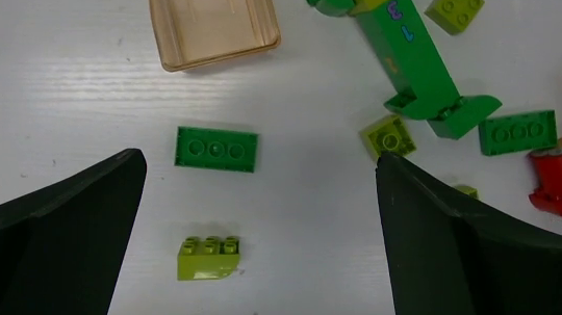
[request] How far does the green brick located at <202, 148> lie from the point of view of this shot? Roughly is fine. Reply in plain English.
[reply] The green brick located at <202, 148> is at a depth of 13 inches.
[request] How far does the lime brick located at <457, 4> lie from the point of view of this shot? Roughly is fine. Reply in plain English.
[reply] The lime brick located at <457, 4> is at a depth of 13 inches.
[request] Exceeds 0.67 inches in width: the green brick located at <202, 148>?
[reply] Yes.
